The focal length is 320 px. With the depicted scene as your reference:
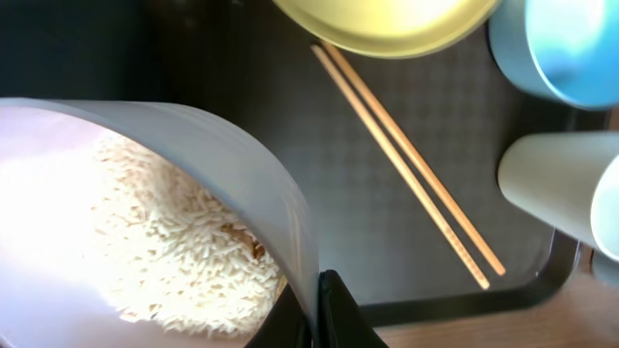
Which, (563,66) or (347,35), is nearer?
(347,35)

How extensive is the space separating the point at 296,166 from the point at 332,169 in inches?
1.02

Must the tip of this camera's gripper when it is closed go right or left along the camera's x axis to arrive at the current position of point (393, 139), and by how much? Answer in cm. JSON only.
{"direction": "right", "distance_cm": 6.0}

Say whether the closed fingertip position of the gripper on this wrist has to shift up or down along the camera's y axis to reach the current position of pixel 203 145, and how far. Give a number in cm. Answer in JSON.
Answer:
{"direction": "up", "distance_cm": 4.1}

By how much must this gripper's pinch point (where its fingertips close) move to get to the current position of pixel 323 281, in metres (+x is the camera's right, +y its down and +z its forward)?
(0.004, -0.005, -0.013)

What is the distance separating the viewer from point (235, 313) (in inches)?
4.69

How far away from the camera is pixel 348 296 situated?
0.242ft

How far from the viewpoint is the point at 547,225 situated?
27.1 centimetres

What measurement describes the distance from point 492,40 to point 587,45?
7.4 centimetres

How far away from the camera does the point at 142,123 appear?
0.07 meters

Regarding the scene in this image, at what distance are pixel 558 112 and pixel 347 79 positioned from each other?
7.01 inches

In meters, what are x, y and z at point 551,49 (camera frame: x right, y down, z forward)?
(0.179, -0.093, 0.232)

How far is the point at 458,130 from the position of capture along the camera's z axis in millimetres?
236

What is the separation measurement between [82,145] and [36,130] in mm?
14

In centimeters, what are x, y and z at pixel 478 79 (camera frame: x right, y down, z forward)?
(12.2, -7.0, 23.0)

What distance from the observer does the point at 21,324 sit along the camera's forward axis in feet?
0.33

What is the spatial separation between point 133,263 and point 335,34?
16.3 cm

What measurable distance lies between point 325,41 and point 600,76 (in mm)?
189

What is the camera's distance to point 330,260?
0.781ft

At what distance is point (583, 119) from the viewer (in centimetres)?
25.0

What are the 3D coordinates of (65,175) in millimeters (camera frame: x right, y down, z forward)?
(-79, 0, 100)

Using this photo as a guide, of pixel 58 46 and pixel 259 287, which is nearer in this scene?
pixel 259 287

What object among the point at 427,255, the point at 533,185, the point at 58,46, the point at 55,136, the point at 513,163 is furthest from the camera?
the point at 427,255

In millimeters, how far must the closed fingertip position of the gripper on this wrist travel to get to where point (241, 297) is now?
36

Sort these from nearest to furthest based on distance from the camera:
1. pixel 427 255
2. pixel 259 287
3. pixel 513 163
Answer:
pixel 259 287
pixel 513 163
pixel 427 255

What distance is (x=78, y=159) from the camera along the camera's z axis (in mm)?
100

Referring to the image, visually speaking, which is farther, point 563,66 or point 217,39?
point 563,66
